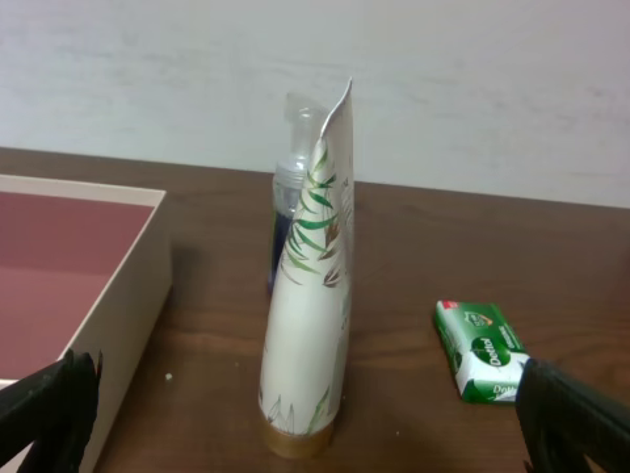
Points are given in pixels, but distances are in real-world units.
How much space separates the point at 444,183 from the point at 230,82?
1.095 feet

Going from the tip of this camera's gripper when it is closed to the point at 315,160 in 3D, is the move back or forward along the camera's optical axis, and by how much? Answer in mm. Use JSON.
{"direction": "forward", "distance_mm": 88}

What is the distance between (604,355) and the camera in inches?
14.64

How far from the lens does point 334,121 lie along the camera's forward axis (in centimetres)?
18.0

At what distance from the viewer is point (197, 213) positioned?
496 mm

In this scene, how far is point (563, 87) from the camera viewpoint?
1.839 ft

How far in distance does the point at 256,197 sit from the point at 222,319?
231mm

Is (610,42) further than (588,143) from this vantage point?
No

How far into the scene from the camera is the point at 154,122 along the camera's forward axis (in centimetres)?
57.3

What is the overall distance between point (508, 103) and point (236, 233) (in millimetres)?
398

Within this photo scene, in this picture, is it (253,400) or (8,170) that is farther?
(8,170)

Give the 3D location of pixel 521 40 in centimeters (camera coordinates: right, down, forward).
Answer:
(25.6, -24.4, 52.9)

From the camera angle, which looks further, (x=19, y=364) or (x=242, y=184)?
(x=242, y=184)

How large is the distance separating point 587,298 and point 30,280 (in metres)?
0.53

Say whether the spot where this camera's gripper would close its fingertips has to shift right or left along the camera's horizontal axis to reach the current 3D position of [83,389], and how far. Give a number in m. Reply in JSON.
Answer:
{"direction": "left", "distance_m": 0.047}

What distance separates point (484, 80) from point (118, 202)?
46.9 cm

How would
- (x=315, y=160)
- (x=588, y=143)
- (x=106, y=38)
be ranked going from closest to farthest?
(x=315, y=160), (x=106, y=38), (x=588, y=143)

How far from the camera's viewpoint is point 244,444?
262mm

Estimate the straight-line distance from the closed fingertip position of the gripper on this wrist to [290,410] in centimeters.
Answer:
15.0

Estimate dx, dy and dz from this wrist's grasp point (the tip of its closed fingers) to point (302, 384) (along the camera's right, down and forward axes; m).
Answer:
(-0.004, 0.043, 0.129)

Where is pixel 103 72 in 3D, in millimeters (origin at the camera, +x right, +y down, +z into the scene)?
(-272, -210, 536)

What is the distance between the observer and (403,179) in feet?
2.05

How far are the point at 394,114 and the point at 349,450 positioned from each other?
0.43 m

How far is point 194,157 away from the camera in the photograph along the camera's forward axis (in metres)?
0.60

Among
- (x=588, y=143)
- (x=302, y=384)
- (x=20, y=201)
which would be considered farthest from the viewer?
(x=588, y=143)

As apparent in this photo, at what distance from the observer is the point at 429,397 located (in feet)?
1.02

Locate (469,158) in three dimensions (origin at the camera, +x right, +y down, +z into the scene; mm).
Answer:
(219, -111, 609)
